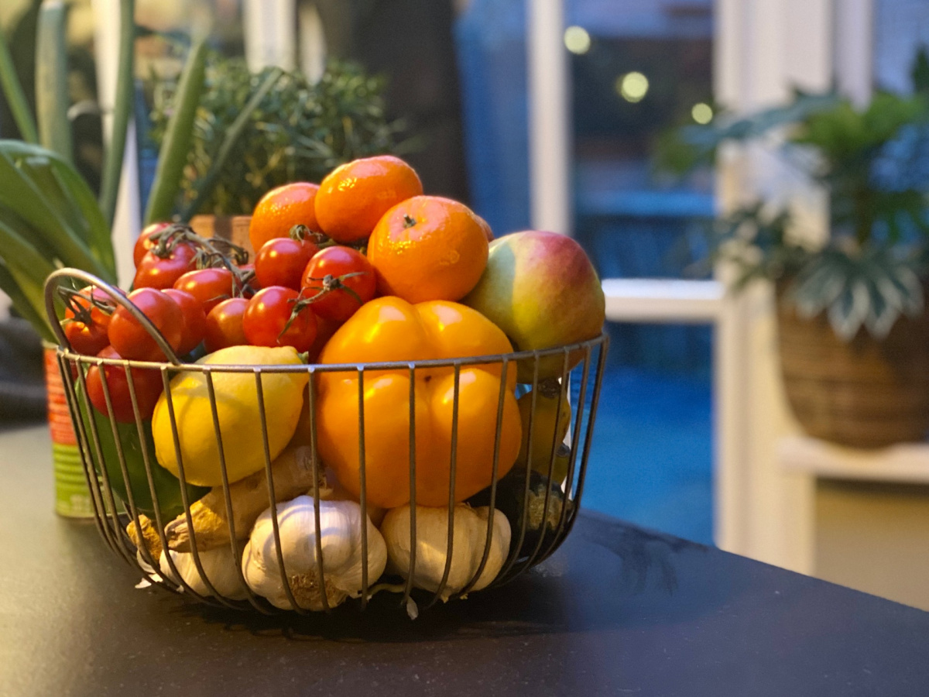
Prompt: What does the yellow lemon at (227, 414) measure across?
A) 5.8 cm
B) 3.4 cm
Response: A

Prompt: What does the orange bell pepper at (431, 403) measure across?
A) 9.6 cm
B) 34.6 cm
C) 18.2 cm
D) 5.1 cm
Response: A

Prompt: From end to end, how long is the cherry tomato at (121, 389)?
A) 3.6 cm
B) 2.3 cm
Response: A

